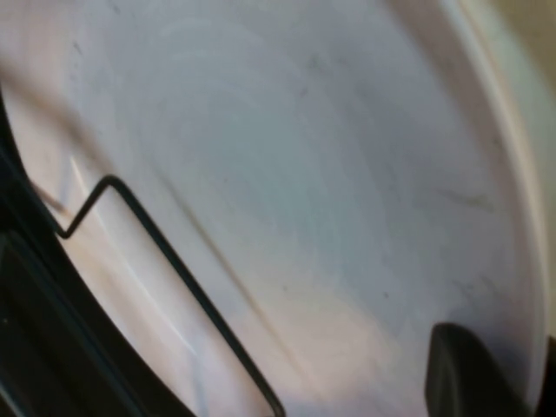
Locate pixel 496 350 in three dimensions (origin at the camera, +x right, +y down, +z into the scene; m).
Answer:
(0.047, 0.028, 0.110)

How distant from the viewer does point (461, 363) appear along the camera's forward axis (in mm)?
94

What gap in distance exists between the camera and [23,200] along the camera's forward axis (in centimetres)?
22.6

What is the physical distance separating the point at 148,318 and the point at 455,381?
16.9cm

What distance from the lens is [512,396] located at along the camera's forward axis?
0.084 meters

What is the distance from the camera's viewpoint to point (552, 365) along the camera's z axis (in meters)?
0.094

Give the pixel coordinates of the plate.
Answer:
(287,174)

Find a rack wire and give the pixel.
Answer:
[174, 261]

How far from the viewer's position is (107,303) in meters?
0.232

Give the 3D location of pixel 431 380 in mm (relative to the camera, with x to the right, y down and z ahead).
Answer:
(35, 37, 116)

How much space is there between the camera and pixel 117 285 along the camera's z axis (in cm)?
23.3

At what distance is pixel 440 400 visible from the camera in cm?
10.7

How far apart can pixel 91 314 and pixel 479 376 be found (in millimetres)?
179

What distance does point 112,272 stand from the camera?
9.14 inches
